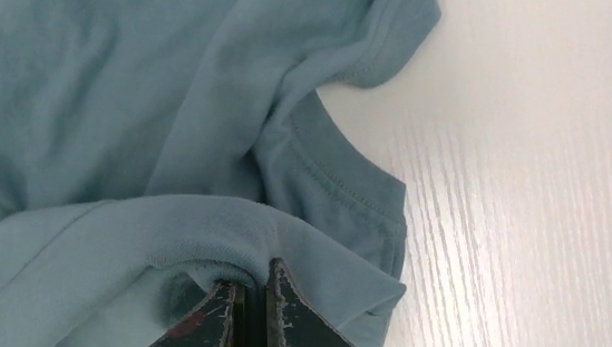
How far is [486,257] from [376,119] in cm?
9.2

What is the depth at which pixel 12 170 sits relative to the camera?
25.1cm

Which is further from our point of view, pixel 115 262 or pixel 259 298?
pixel 115 262

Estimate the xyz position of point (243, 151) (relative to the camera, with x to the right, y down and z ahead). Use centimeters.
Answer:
(-3.1, -1.1, 23.5)

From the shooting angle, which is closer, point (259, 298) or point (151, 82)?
point (259, 298)

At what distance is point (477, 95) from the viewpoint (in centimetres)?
26.0

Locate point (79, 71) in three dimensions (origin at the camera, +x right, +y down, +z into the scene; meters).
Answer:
(-0.120, -0.054, 0.250)

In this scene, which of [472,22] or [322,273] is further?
[472,22]

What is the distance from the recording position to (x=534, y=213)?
0.256m

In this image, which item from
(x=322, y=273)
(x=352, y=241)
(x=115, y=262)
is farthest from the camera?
(x=352, y=241)

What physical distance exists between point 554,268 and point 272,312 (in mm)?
209

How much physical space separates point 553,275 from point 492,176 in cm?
6.0

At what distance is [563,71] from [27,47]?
10.98 inches

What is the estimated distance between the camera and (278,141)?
234 mm

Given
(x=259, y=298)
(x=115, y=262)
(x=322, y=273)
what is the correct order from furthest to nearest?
(x=322, y=273) > (x=115, y=262) > (x=259, y=298)

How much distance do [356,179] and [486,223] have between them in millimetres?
74

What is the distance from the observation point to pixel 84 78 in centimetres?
25.0

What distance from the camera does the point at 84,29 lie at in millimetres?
249

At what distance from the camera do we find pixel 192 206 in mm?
166

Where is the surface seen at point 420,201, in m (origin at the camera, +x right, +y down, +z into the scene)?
(0.060, 0.015, 0.259)

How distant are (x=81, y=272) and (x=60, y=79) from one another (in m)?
0.122

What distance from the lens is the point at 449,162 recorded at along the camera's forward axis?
0.259 metres

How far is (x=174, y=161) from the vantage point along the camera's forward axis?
232 millimetres
